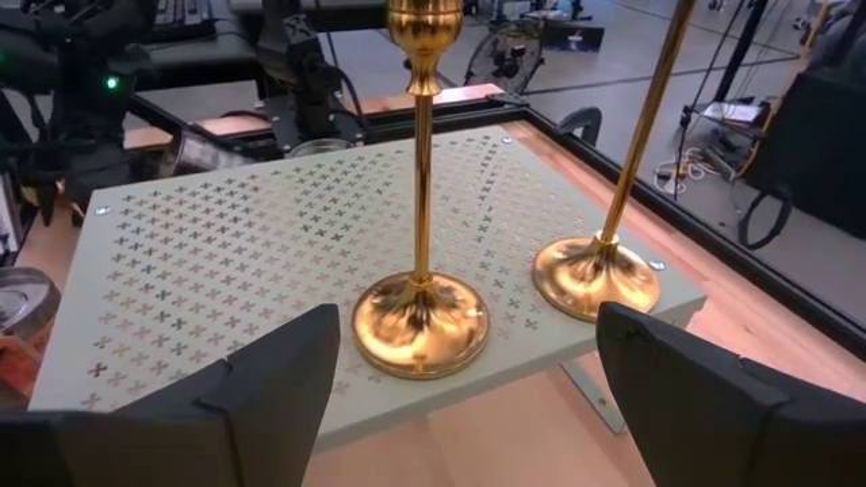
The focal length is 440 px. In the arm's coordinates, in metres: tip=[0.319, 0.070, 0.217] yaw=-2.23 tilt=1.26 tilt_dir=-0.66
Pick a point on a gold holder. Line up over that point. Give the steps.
Gold holder: at (420, 318)
Spot straight below the gripper: (457, 473)
Gap right in the image ≈ -0.015 m
Gap up in the image ≈ 0.062 m
Image right, in the arm's axes = (cos(yaw), sin(yaw)) = (cos(-2.23), sin(-2.23)) = (-0.612, -0.790)
Image up, in the arm's axes = (-sin(yaw), cos(yaw)) = (0.790, -0.612)
Move = gap right × image right + gap up × image up = -0.015 × (-0.612, -0.790) + 0.062 × (0.790, -0.612) = (0.058, -0.026) m
New position = tip + move = (0.319, 0.070) + (0.058, -0.026) = (0.377, 0.044) m
Distance to move = √(0.058² + (-0.026)²) = 0.064 m
Lined up before moving (within 0.02 m)? 0.064 ≥ 0.02, so no
